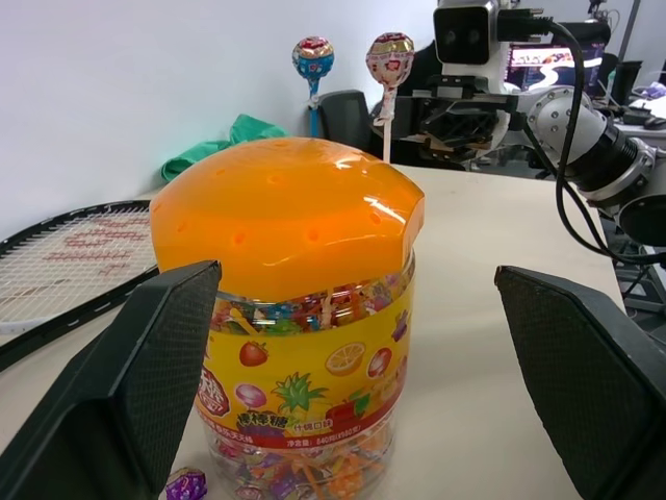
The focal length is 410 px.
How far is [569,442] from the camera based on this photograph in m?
0.07

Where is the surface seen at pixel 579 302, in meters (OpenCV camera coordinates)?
(0.044, 0.009, 0.072)

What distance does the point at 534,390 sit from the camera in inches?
3.32

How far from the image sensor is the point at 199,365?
0.09 meters

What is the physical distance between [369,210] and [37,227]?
578mm

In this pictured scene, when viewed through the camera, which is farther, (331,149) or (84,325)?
(84,325)

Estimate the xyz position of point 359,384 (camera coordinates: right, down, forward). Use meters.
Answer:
(0.013, 0.065, 0.197)

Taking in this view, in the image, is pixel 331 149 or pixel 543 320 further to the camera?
pixel 331 149

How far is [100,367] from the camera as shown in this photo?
0.06 m

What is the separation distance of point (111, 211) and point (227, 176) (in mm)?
542

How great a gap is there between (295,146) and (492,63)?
6.56 inches

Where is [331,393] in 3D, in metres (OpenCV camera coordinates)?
(0.000, 0.067, 0.193)

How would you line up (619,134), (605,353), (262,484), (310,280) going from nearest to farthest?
1. (605,353)
2. (310,280)
3. (262,484)
4. (619,134)

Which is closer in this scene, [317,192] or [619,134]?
[317,192]

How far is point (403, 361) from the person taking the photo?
221 mm

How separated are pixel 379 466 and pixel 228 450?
94 mm

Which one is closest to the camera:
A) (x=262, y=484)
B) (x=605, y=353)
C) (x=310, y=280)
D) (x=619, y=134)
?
(x=605, y=353)

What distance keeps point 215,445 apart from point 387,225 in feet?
0.55

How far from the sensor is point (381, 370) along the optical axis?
7.96 inches

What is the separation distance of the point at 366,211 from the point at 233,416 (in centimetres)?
12.3

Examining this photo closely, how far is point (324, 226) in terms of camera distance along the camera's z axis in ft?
0.52

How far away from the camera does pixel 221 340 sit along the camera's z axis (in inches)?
7.14

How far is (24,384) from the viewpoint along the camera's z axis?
335mm
